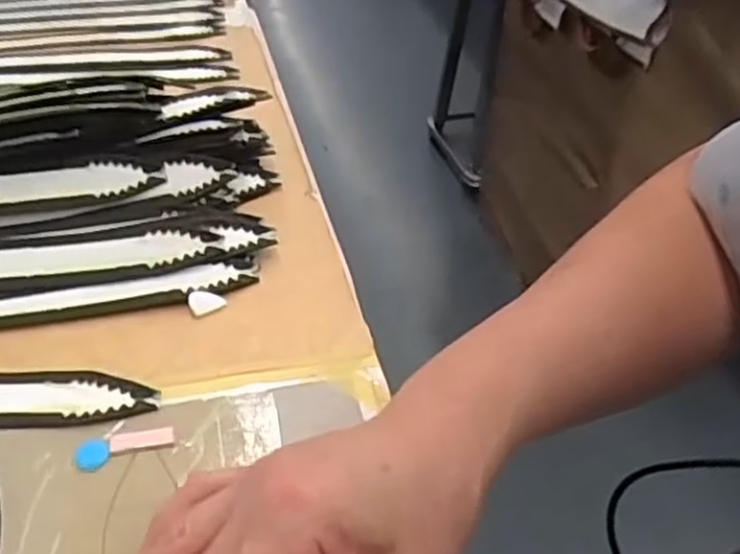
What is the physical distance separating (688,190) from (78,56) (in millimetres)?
571

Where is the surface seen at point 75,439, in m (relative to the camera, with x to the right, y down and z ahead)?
(-0.140, 0.077, 0.349)

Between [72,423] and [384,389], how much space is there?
15.6 cm

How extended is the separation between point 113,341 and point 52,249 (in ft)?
0.26

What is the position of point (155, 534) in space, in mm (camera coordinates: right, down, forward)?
(-83, 99, 285)

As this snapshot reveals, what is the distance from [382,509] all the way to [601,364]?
13.2 cm

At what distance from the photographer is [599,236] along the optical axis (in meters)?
0.38

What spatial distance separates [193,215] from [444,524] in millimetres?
266

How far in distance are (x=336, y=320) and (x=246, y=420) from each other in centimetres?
8.7

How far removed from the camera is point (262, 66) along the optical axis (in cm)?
69.5

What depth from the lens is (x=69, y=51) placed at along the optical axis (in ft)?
2.32

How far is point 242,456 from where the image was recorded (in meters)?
0.35

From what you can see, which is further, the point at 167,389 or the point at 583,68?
the point at 583,68

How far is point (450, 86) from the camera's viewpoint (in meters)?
2.22

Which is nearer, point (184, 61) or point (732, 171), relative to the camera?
point (732, 171)

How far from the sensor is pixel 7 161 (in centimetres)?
45.2

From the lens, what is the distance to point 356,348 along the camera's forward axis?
40.8 cm

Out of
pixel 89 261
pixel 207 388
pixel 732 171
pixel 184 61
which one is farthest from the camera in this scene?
pixel 184 61

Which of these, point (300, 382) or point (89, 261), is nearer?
point (300, 382)

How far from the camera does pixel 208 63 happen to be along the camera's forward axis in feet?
2.26

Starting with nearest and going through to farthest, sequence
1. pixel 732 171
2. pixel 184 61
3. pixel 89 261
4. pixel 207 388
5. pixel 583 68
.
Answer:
pixel 732 171
pixel 207 388
pixel 89 261
pixel 184 61
pixel 583 68

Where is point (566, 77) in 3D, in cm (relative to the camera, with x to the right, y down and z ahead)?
(32.8, -33.5, 129.3)

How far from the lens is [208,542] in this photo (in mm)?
273
